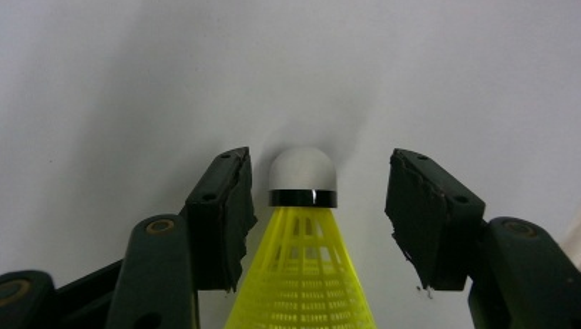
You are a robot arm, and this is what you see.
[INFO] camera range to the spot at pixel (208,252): 72 millimeters
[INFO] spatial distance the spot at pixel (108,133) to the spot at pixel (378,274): 133 millimeters
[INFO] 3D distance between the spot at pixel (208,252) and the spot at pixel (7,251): 105 millimeters
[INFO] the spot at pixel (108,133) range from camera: 121 millimeters
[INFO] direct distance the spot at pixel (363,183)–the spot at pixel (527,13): 111 millimeters
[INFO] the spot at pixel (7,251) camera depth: 120 millimeters
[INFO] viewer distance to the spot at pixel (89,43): 117 millimeters
